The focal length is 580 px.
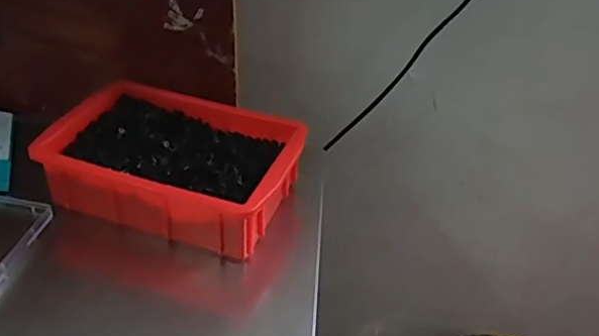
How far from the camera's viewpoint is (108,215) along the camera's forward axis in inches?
19.11

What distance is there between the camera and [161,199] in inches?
17.74

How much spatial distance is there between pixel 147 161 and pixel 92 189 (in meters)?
0.05

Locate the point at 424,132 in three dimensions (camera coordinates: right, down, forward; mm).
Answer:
(166, -47, 765)

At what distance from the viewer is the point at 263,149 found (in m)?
0.52

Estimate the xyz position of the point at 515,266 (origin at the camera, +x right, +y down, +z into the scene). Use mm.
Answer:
(340, 156, 905)

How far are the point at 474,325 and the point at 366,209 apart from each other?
299mm

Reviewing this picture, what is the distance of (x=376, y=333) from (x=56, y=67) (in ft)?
1.90

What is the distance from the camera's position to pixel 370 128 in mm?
760

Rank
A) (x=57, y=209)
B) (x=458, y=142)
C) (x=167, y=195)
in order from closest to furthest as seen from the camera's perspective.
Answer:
(x=167, y=195)
(x=57, y=209)
(x=458, y=142)

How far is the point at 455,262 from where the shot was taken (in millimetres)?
893

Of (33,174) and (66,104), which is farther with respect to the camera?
(66,104)

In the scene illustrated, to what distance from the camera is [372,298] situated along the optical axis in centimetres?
86.5

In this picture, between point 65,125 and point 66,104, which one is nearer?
point 65,125

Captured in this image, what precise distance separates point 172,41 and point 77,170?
14.8cm

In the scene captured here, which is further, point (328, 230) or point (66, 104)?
point (328, 230)

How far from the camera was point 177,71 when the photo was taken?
1.793 feet

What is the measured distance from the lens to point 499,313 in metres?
0.93

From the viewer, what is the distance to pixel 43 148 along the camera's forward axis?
46.4cm

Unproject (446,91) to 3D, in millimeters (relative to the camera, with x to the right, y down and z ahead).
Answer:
(182, -95, 710)

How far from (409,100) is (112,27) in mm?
371

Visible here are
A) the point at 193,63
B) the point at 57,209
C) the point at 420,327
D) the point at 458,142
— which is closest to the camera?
the point at 57,209

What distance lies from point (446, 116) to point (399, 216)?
0.18 meters
